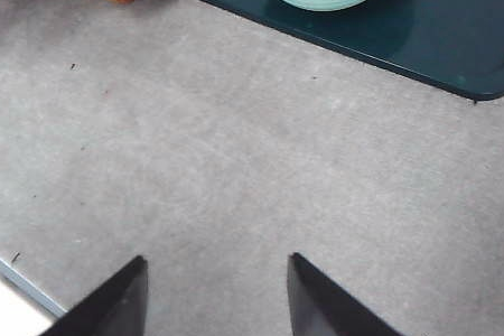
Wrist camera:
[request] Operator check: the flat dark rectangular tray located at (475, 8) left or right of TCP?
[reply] right
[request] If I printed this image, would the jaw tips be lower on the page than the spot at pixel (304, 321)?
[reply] no
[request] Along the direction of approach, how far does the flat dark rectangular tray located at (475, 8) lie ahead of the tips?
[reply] 0.250 meters
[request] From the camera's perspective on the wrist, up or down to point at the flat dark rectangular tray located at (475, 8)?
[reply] up
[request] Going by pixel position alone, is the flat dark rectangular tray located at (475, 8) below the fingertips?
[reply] no
